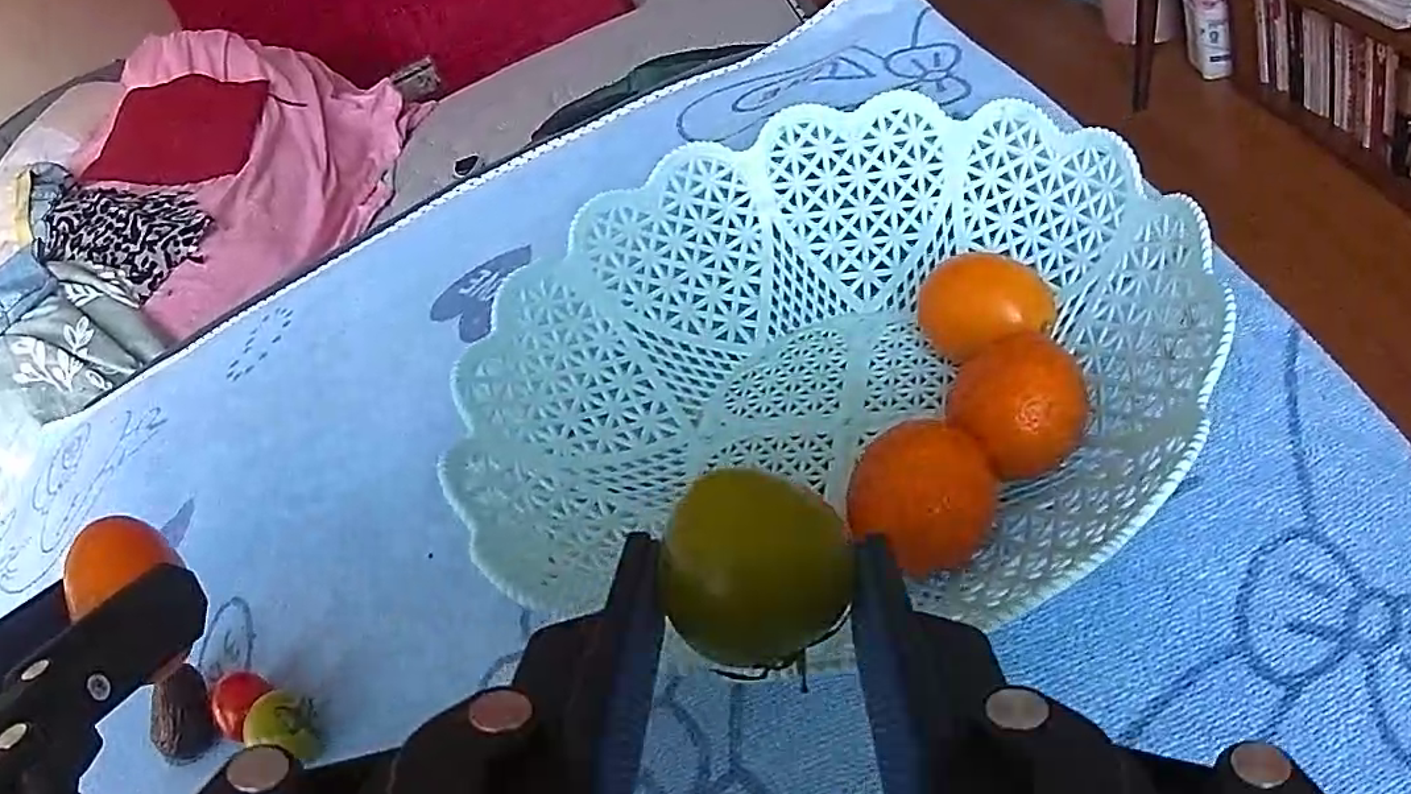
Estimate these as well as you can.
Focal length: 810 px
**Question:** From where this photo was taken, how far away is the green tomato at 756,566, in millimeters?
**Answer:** 109

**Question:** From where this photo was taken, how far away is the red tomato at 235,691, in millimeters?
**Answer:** 231

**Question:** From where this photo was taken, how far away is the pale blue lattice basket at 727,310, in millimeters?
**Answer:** 293

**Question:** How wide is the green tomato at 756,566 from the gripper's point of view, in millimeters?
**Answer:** 28

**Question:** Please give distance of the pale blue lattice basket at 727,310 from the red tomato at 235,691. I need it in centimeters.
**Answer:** 23.2

